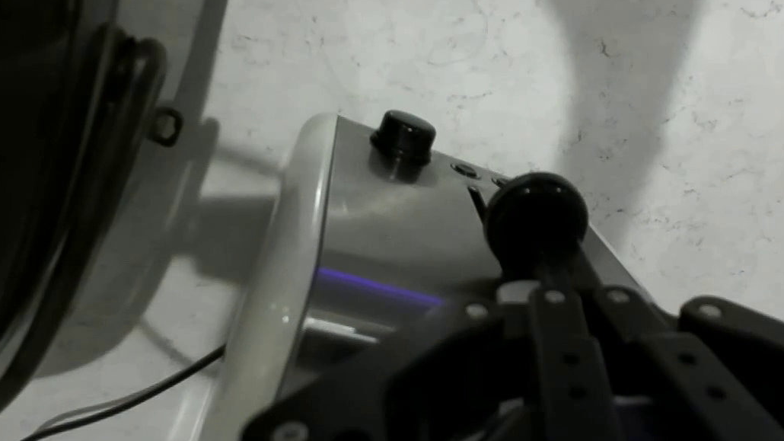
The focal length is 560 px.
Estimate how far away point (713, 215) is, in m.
0.358
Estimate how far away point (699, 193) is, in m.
0.348
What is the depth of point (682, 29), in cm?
30.3
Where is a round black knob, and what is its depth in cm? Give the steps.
Location: (403, 137)
Endpoints: (377, 129), (432, 144)
Size in the image = sqrt((432 - 377)^2 + (144 - 129)^2) = 57 px
True size ≈ 2.5 cm
Depth = focal length * true size / size in the image = 560 * 2.5 / 57 = 24.6 cm
